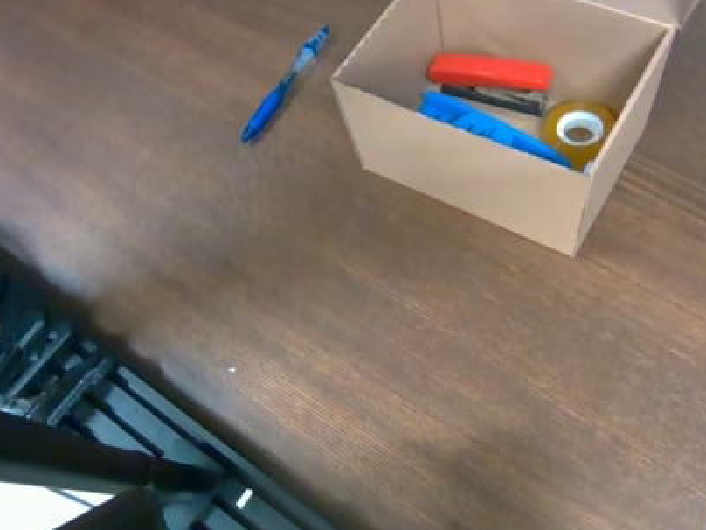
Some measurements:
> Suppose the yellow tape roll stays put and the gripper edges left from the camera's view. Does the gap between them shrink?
No
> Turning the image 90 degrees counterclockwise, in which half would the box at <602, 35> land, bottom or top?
Top
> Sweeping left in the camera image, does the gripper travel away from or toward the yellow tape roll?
Away from
